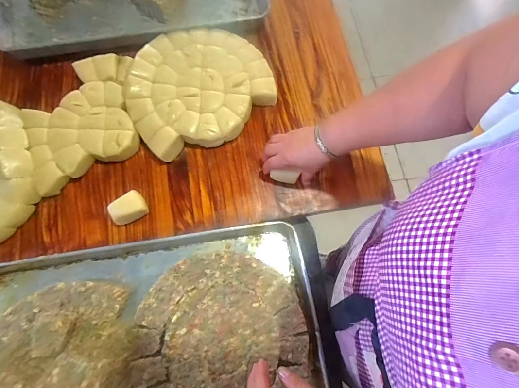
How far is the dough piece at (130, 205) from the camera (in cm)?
55.3
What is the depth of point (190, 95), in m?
0.598
